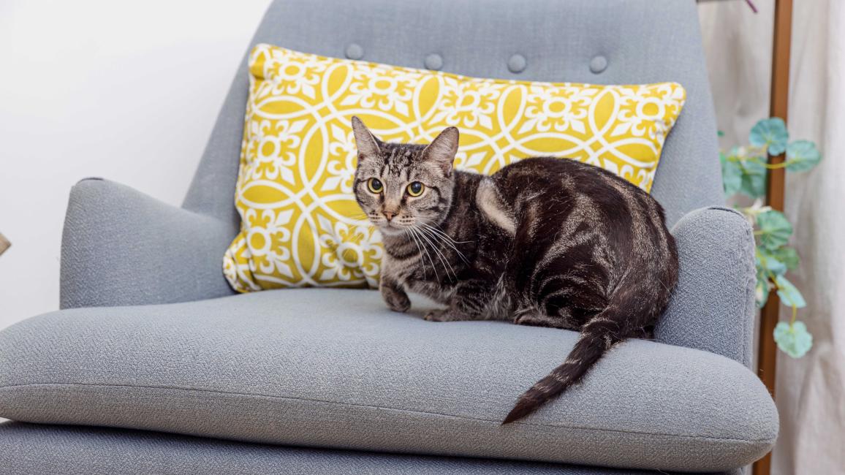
Operator: farther from camera: pixel column 539, row 271 than the yellow and white patterned pillow?
Robot: No.
Operator: Is pixel column 28, row 46 or is pixel column 455, row 286 the farther one from the camera?
Robot: pixel column 28, row 46
Operator: distance camera pixel column 235, row 29
In centimetres, please.
Robot: 132.4
Operator: How far are the yellow and white patterned pillow near column 402, row 112 and pixel column 455, row 286 from each other? In centimetres, please.
Robot: 23.3
Operator: In the actual world, pixel column 28, row 46 is how far from pixel column 235, row 29? In centimetres, please.
Robot: 26.6
